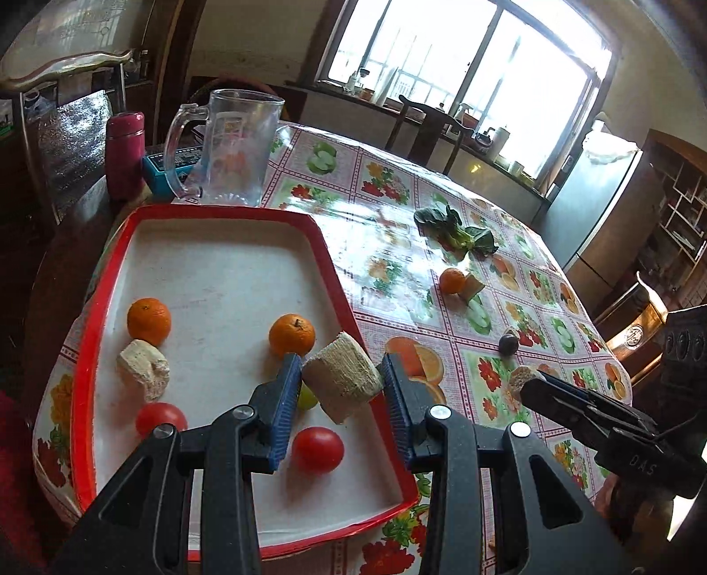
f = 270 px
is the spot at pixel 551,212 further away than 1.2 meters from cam Yes.
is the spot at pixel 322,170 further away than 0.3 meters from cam Yes.
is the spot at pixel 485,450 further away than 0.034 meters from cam Yes.
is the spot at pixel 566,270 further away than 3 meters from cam No.
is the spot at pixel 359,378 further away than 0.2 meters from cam No.
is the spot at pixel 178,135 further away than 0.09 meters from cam Yes.
